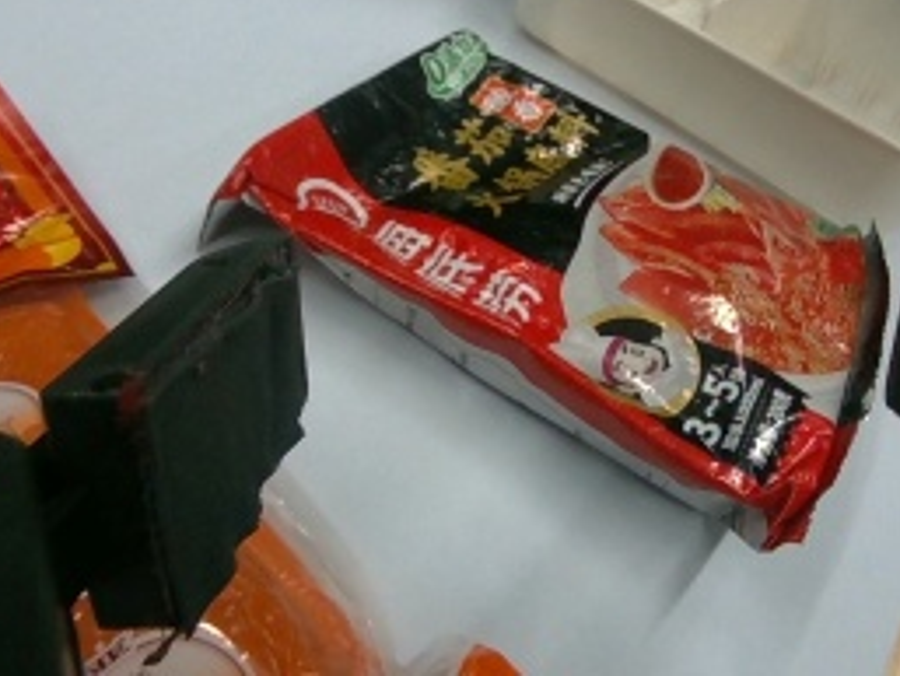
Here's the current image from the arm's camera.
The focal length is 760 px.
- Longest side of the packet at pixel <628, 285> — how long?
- 7.7 in
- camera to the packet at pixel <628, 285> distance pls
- 9.0 in
